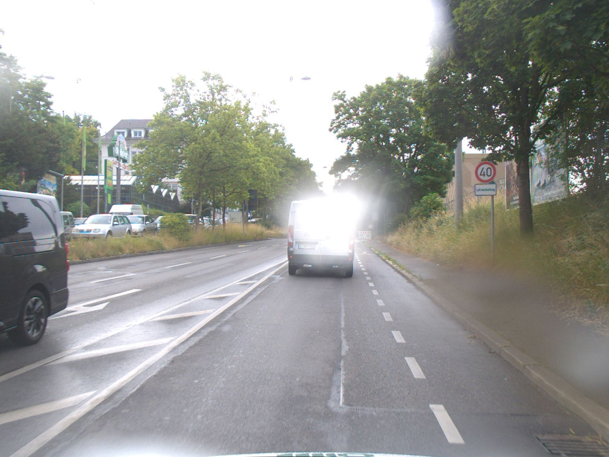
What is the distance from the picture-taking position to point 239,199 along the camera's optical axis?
50.6 m

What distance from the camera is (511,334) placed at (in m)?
8.27

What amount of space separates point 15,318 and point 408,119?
52.3 m

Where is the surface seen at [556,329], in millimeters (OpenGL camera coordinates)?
(3483, -1333, -8583)

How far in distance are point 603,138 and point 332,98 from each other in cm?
4477

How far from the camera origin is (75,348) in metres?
7.19

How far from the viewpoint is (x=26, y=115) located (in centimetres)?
4415

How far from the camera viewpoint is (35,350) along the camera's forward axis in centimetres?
705

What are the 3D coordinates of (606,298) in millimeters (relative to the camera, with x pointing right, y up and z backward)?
(4624, -1021, -9491)

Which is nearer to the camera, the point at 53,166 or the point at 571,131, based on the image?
the point at 571,131

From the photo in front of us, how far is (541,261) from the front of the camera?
1323 cm

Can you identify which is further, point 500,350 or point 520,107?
point 520,107

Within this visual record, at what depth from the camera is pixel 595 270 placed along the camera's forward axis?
11.1 meters

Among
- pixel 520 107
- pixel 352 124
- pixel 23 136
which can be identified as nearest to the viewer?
pixel 520 107

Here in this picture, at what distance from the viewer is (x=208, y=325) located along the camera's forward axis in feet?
29.3

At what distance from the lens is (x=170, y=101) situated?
1558 inches

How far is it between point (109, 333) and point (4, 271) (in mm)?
1642

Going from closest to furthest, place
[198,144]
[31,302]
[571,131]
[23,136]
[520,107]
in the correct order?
1. [31,302]
2. [520,107]
3. [571,131]
4. [23,136]
5. [198,144]

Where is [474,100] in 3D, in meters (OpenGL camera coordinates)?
(5.70, 4.08, -20.72)

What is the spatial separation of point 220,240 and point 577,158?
29.5 metres

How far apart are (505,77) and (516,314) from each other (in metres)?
8.46

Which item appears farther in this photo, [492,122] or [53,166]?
[53,166]

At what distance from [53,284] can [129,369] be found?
2.67 metres
